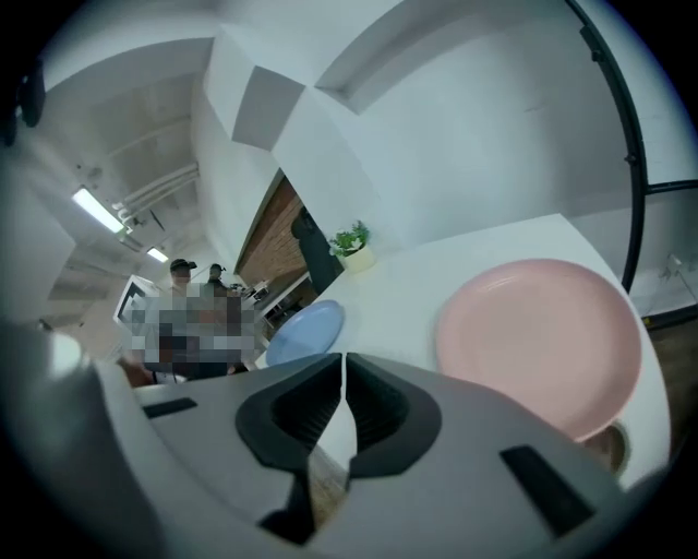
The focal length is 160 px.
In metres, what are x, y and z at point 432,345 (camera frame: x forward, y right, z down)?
(0.233, 0.133, 0.111)

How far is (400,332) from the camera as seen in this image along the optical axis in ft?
0.963

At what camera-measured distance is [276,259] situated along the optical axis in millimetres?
2007

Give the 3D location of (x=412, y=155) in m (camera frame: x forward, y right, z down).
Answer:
(0.424, 0.198, -0.365)

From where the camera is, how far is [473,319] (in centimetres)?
20.8

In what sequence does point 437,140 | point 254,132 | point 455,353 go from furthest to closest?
point 254,132 > point 437,140 > point 455,353

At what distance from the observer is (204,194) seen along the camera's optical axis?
6.606 feet

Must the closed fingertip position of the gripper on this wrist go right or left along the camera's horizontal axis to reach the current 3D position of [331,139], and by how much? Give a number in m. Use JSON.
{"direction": "left", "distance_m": 0.054}

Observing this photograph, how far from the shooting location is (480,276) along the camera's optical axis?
0.770 ft

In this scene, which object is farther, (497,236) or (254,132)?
(254,132)

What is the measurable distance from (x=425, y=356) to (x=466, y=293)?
0.120m

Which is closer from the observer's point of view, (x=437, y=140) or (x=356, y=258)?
(x=437, y=140)

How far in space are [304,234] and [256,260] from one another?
1.889m

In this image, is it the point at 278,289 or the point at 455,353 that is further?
the point at 278,289

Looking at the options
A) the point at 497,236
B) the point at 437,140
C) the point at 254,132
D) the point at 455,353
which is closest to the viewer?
the point at 455,353

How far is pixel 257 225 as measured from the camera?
68.32 inches

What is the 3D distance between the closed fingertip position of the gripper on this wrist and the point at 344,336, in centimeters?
28.4

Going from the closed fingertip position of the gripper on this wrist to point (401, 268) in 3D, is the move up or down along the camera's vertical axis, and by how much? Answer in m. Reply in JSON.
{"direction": "up", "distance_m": 0.075}

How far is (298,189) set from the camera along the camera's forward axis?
766mm

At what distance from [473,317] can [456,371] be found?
0.308 ft

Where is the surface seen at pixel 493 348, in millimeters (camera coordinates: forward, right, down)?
(165, 191, 97)

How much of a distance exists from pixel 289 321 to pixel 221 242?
3.506 m

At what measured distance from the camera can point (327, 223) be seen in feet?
2.592

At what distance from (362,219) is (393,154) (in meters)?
0.271

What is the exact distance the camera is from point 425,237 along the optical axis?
1.801ft

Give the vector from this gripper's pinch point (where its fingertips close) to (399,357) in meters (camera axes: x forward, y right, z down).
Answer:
(0.143, 0.092, 0.083)

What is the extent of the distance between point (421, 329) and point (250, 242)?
258.9cm
